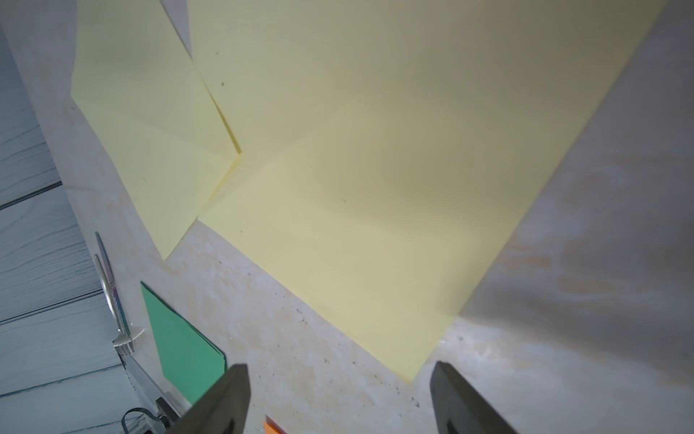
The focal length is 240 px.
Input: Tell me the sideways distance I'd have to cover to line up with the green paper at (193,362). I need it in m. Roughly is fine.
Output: left by 0.20 m
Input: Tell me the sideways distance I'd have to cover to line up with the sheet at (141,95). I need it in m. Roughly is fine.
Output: left by 0.16 m
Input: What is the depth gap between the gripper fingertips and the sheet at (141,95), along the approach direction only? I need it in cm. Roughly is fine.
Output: 16 cm
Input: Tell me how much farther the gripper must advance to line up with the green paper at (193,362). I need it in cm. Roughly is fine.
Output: 16 cm
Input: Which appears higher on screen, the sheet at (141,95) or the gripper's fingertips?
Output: the sheet at (141,95)
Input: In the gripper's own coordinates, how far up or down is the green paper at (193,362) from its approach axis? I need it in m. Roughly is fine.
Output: down by 0.21 m
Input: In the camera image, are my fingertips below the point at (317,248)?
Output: yes
